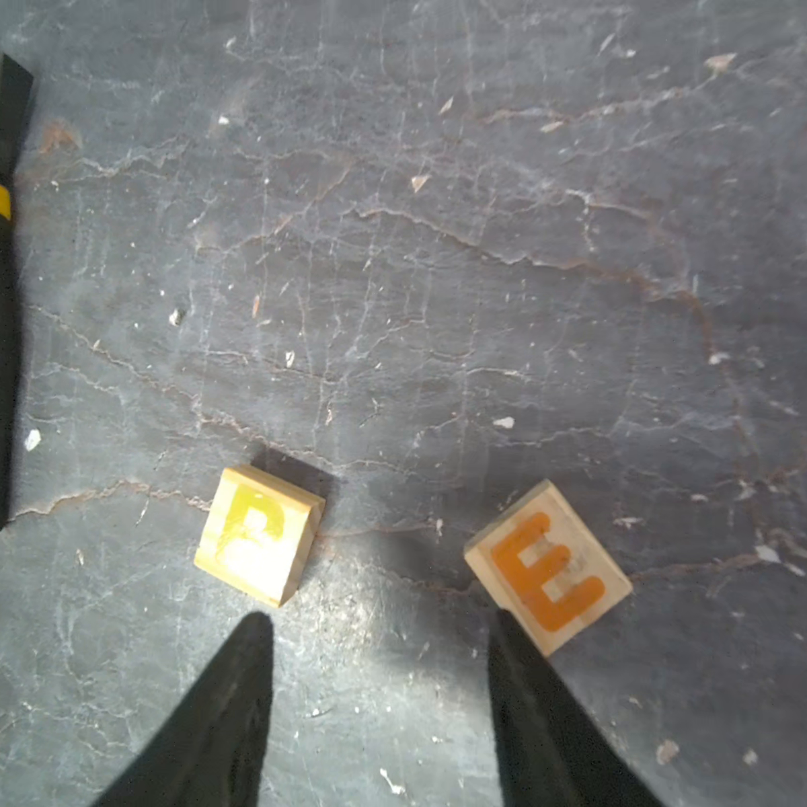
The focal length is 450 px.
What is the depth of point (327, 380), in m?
0.147
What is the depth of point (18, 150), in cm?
18.4
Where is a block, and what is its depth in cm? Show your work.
Position in the image: (542, 564)
Endpoints: (499, 605), (591, 532)
Size in the image = √((591 - 499)² + (605 - 532)²) = 117 px
True size ≈ 2.9 cm
Distance = focal length · true size / size in the image = 450 · 2.9 / 117 = 11.2 cm
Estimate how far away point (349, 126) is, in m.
0.152
